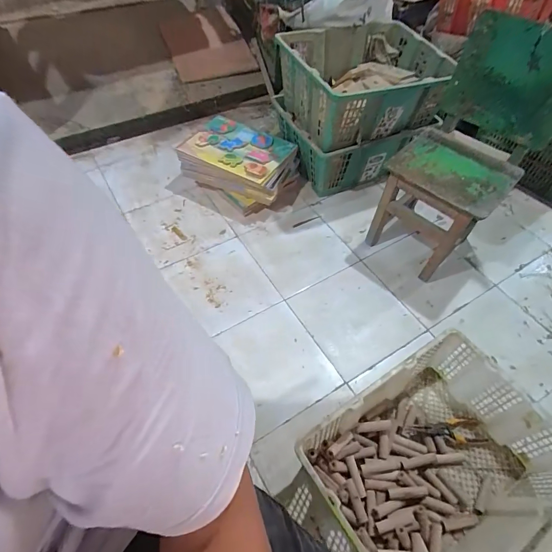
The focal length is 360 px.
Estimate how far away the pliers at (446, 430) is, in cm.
85.1
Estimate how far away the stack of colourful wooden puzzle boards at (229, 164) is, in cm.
129.7
